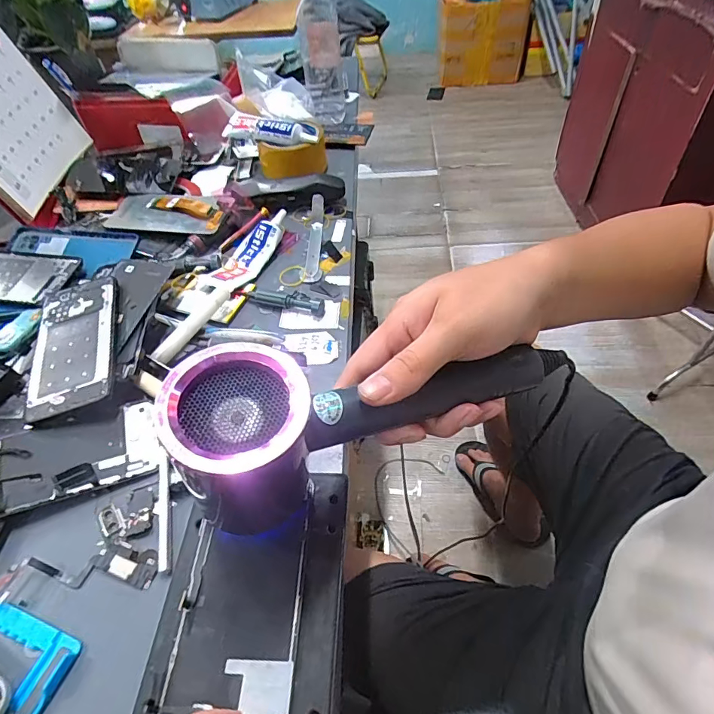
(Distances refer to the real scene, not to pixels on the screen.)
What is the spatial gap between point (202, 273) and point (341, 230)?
17.3 cm

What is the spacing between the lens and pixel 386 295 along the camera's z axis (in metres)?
1.536

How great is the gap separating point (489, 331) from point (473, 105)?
100.37 inches

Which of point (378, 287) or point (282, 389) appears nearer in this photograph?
point (282, 389)

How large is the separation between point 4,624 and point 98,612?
5.8 cm

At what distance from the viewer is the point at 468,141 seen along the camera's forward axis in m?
2.154

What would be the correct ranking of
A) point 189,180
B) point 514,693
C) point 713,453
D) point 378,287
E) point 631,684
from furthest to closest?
point 378,287
point 713,453
point 189,180
point 514,693
point 631,684

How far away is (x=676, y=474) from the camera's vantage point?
20.28 inches

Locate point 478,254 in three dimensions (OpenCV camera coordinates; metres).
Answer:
(0.443, -0.372, 1.618)

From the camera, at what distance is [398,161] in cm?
212.3

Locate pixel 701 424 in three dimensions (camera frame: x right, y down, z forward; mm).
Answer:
(859, 168, 1107)

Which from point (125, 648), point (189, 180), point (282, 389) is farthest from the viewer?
point (189, 180)

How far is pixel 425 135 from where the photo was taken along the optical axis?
226.9cm

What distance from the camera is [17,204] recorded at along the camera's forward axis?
526 mm

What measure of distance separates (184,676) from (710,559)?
1.069 feet

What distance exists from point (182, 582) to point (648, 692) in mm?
306

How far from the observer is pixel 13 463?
344 mm

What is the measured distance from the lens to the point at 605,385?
1217 mm

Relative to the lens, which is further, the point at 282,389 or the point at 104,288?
the point at 104,288

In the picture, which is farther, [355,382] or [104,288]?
[104,288]

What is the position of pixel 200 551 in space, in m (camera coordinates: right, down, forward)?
(-0.103, 0.128, 0.293)

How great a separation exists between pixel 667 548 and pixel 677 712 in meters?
0.114

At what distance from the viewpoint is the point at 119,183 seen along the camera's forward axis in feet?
1.956
